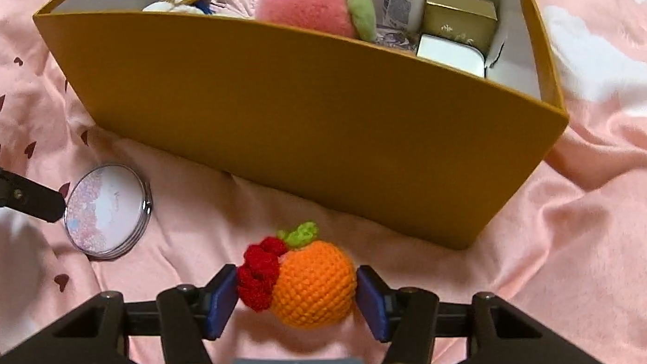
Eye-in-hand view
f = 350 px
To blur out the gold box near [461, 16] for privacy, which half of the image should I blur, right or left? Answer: Right.
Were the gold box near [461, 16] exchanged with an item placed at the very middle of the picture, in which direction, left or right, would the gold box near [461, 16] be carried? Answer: Left.
